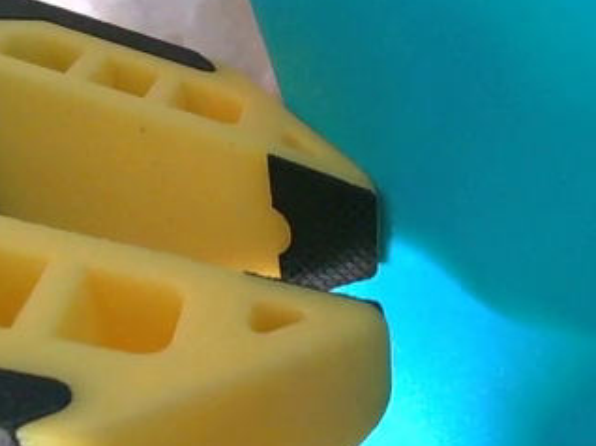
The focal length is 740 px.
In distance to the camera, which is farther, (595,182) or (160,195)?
(160,195)

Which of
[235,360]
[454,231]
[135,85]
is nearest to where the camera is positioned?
[235,360]

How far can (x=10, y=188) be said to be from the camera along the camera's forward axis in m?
0.108

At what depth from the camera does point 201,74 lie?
115 mm

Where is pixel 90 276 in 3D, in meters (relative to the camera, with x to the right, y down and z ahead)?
(-0.019, 0.005, 0.072)

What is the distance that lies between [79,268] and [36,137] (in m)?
0.039

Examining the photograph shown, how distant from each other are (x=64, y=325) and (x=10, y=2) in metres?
0.068

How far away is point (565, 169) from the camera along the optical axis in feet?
0.243

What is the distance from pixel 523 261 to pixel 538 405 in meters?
0.018

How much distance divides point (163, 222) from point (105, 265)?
3.6 cm

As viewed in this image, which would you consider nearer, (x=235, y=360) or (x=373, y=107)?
(x=235, y=360)

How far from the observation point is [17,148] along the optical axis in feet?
0.343

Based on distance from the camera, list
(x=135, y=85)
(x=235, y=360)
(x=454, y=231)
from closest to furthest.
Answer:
1. (x=235, y=360)
2. (x=454, y=231)
3. (x=135, y=85)

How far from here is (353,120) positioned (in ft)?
0.335

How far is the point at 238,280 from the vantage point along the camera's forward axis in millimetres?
76

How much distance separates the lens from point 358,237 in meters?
0.105

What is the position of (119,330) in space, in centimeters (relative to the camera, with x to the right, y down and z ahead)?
(-1.8, 1.1, 7.5)

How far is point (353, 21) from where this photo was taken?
9.7cm

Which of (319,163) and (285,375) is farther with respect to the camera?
(319,163)

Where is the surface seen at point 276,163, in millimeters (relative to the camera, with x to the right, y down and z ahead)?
(-3, -8, 101)

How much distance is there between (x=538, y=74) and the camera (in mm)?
74

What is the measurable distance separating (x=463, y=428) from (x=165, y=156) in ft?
0.180
